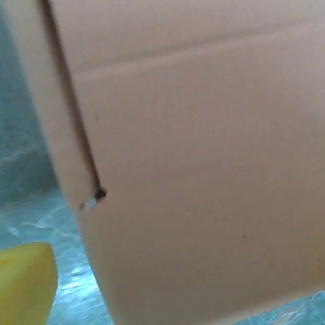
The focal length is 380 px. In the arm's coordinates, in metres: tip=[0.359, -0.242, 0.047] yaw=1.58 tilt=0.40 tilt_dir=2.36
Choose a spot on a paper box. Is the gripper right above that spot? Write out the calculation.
Paper box: pixel (257, 130)
Where the gripper would land: (199, 261)
Offset right in the image: about 0.010 m
Offset up in the image: about 0.035 m
Image right, in the arm's axes = (cos(yaw), sin(yaw)) = (cos(1.58), sin(1.58)) = (-0.009, 1.000)
Image up, in the arm's axes = (-sin(yaw), cos(yaw)) = (-1.000, -0.009)
Move = offset right * image right + offset up * image up = 0.010 * (-0.009, 1.000) + 0.035 * (-1.000, -0.009) = (-0.035, 0.010) m
Goal = tip + move = (0.359, -0.242) + (-0.035, 0.010) = (0.324, -0.232) m
Length of the move = sqrt((-0.035)^2 + 0.010^2) = 0.036 m
Lined up (within 0.02 m)? 0.036 >= 0.02, so no
